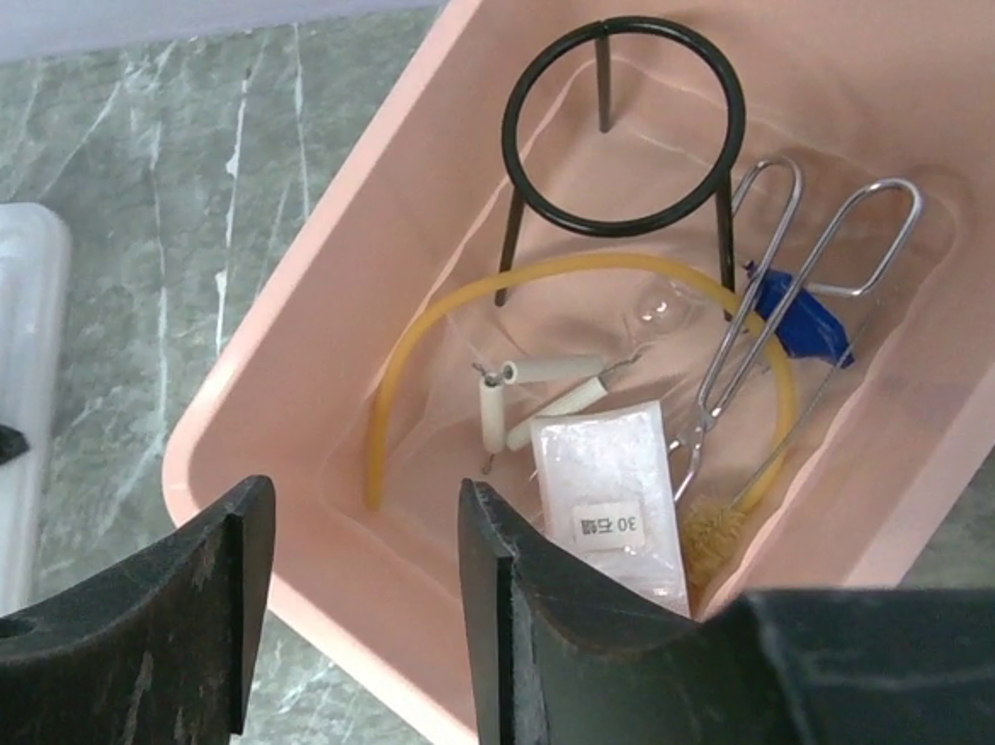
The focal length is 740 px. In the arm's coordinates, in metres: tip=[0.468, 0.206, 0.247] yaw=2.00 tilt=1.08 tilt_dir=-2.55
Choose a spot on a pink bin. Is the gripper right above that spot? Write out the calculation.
Pink bin: pixel (934, 92)
Spot straight below the gripper: (515, 524)
Error right in the picture ≈ 0.164 m
Error up in the picture ≈ 0.148 m
Picture right, in the arm's axes = (cos(yaw), sin(yaw)) = (cos(2.00), sin(2.00)) = (-0.416, 0.909)
Picture up, in the arm's axes = (-sin(yaw), cos(yaw)) = (-0.909, -0.416)
Move = error right × picture right + error up × picture up = 0.164 × (-0.416, 0.909) + 0.148 × (-0.909, -0.416) = (-0.203, 0.088) m
New position = tip + move = (0.468, 0.206) + (-0.203, 0.088) = (0.265, 0.294) m
Distance to move = √((-0.203)² + 0.088²) = 0.221 m
Lined up (within 0.02 m)? 0.221 ≥ 0.02, so no
